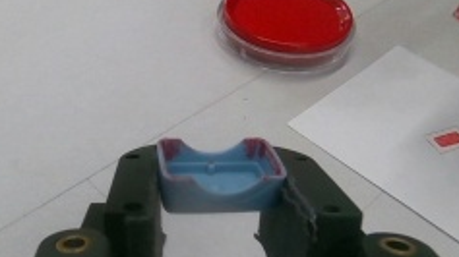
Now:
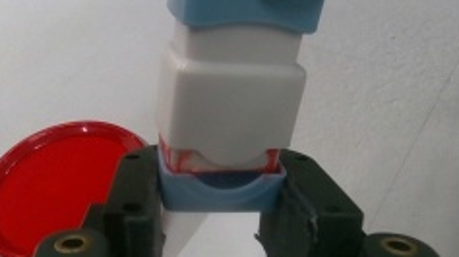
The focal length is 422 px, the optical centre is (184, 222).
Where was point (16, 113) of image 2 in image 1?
out of view
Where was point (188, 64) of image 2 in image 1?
out of view
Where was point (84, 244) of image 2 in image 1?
on the gripper
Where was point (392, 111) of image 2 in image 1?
out of view
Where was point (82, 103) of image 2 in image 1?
out of view
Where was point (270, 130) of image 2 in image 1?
out of view
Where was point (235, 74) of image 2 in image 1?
out of view
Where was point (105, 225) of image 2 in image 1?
on the gripper
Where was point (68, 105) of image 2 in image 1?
out of view
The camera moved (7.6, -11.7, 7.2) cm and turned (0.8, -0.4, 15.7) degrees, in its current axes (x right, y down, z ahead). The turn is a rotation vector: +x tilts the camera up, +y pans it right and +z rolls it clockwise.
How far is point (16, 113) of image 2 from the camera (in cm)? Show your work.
Match in image 1: out of view, so can't triangulate
Depth by eye ≈ 23.0 cm
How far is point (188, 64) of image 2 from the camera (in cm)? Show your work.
Match in image 1: out of view, so can't triangulate
Depth by eye ≈ 8.3 cm
